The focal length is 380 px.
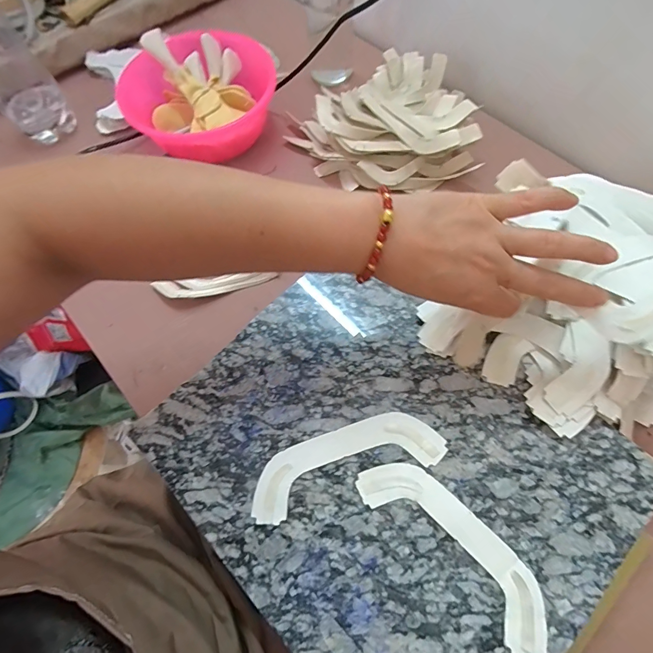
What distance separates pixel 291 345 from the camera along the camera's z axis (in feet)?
1.220

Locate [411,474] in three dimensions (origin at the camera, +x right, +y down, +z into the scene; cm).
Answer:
(7.1, 12.3, 31.9)

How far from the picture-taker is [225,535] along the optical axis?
0.308 m

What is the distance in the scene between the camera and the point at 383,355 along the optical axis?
1.192 ft

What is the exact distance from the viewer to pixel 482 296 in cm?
26.1

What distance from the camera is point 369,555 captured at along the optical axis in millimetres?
299

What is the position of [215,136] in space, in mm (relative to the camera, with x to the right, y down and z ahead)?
(-130, -223, 449)

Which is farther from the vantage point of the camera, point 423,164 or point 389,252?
point 423,164

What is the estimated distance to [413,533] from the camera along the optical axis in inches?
11.94

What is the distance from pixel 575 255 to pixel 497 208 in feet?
0.185

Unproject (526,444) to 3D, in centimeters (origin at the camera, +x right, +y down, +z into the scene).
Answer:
(17.0, 10.0, 32.7)

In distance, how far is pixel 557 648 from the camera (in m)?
0.270

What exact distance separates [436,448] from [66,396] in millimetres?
1009

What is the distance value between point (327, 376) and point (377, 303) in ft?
0.297

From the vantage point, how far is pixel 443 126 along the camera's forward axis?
45.8cm

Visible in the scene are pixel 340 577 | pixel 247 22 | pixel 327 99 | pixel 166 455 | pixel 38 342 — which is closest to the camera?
pixel 340 577

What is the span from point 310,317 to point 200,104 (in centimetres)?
31.8

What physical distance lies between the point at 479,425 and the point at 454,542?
0.312 feet

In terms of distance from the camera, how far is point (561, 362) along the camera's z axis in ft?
1.081

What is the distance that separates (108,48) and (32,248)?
0.587 meters

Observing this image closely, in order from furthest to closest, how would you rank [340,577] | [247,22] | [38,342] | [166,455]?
1. [38,342]
2. [247,22]
3. [166,455]
4. [340,577]

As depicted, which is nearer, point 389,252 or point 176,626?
point 389,252

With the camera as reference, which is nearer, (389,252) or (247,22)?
(389,252)
